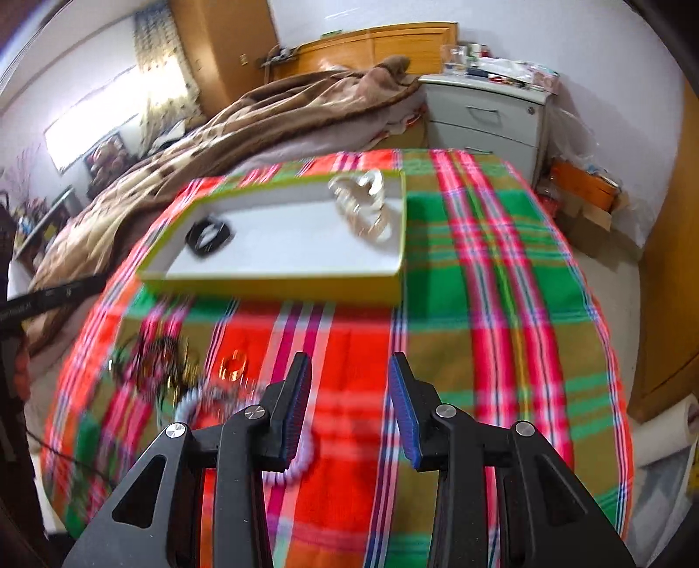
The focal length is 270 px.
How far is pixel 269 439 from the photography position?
6.8 centimetres

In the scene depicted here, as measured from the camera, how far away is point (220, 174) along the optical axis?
1.710ft

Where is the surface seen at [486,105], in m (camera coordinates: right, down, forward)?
(0.402, -0.542, 0.558)

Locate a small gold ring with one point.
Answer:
(233,365)

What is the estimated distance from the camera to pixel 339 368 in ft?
0.536

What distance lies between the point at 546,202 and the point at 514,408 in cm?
92.7

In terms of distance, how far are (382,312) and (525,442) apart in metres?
0.133

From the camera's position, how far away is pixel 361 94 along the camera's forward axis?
0.696m

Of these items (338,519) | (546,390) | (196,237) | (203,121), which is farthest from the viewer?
(203,121)

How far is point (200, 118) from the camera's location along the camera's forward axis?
1.749m

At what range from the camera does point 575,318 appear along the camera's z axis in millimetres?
146

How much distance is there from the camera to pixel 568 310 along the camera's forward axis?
15.2cm

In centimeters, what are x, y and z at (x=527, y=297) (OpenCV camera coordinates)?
(13.3, 0.3, 16.7)

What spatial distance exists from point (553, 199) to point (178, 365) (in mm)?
1081

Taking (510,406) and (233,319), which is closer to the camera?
(510,406)

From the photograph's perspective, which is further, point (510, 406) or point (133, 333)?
point (133, 333)

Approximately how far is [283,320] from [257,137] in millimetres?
572

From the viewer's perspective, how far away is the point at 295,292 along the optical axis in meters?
0.190
